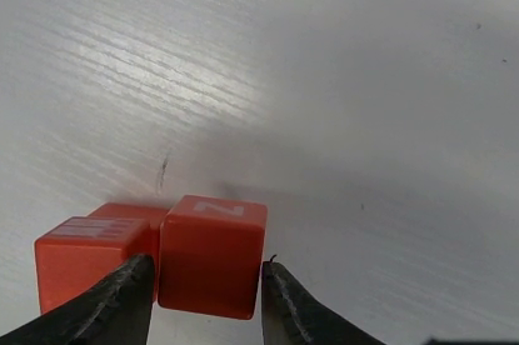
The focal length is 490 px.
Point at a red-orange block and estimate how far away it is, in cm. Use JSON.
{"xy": [86, 248], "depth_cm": 14.6}
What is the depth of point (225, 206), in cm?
16.3
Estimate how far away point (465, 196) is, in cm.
19.0
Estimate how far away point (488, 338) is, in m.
0.203
